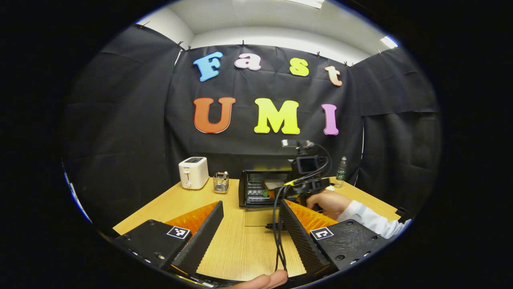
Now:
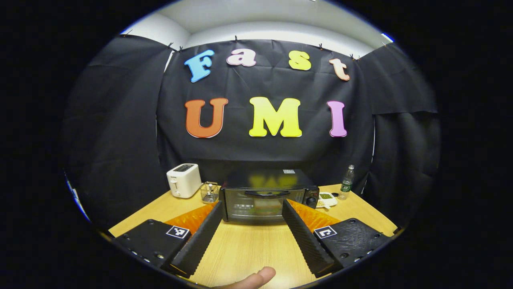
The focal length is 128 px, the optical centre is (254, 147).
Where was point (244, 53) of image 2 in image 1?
[250, 57]
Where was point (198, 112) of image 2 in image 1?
[206, 109]
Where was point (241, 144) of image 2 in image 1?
[246, 140]
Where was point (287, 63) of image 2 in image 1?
[288, 69]
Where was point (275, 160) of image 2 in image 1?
[277, 154]
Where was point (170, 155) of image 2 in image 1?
[175, 150]
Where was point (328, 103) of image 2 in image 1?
[323, 106]
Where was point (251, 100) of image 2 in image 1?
[256, 101]
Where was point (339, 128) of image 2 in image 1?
[332, 127]
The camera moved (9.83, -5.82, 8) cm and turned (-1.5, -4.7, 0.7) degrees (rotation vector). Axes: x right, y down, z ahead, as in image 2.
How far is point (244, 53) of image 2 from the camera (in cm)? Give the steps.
Match in image 1: (250, 57)
Lens distortion: too large to triangulate
Depth by eye ≈ 71.5 cm
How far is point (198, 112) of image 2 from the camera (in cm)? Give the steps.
Match in image 1: (206, 109)
Lens distortion: too large to triangulate
Depth by eye ≈ 74.8 cm
